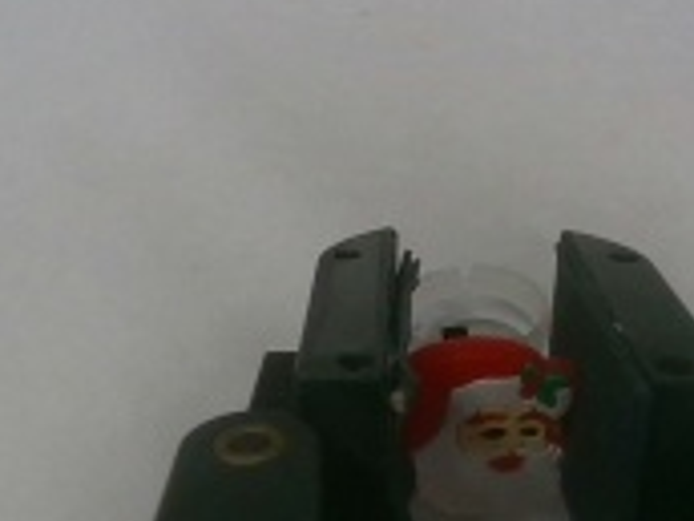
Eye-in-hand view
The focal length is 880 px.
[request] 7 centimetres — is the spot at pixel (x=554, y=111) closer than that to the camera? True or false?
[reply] false
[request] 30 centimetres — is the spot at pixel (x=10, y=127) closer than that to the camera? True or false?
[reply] true
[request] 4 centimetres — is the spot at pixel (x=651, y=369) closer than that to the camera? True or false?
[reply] false
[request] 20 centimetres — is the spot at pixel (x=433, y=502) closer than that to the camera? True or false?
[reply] true
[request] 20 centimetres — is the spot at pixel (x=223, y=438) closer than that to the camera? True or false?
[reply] true
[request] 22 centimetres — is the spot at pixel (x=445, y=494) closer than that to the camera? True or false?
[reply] true
